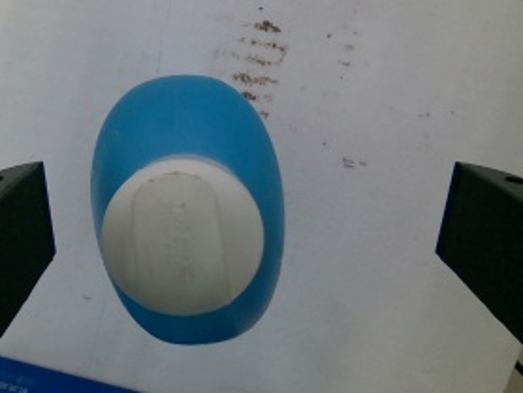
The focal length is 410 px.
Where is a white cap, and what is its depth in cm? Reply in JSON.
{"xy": [183, 232], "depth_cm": 7.2}
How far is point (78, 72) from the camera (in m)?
0.261
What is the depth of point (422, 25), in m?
0.258
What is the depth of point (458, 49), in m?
0.261
